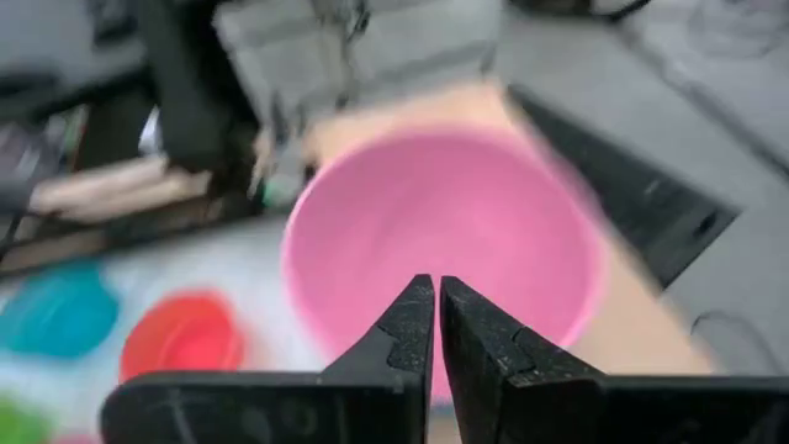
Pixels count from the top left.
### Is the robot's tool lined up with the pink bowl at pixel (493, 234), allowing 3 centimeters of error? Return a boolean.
False

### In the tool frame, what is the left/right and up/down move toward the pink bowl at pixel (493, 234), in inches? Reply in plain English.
The in-plane displacement from the gripper axis to the pink bowl at pixel (493, 234) amounts to 1.8 inches right and 1.3 inches down.

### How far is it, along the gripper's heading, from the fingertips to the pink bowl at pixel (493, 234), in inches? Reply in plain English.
The remaining forward travel before the fingers are even with the pink bowl at pixel (493, 234) is 4.9 inches.

